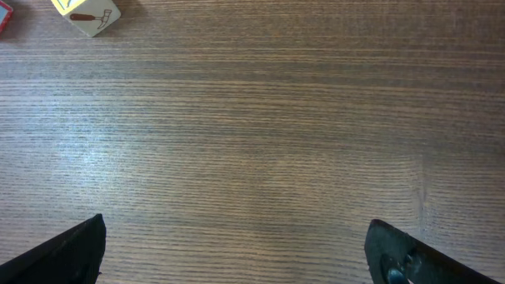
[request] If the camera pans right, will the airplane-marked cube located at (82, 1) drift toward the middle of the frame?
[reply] no
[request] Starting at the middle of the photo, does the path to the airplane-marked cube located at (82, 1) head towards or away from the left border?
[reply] towards
